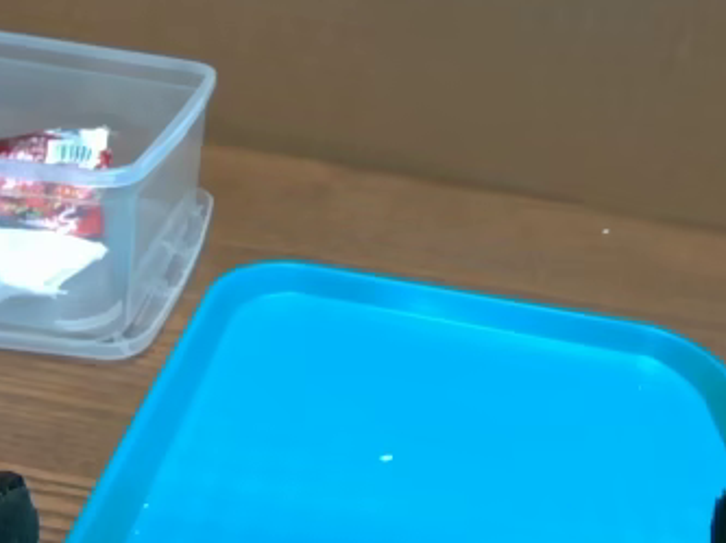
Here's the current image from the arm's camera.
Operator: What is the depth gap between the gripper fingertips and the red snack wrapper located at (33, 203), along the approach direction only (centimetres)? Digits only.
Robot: 22.8
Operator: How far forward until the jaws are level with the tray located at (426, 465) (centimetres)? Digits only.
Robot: 18.1
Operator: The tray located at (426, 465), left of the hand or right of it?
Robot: right
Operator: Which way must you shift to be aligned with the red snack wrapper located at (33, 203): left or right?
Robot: left
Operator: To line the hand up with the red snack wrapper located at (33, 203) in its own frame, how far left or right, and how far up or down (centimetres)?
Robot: 15.6 to the left, then 4.5 down
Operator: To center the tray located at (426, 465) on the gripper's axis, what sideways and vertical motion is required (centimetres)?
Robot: 2.2 to the right, then 15.6 down
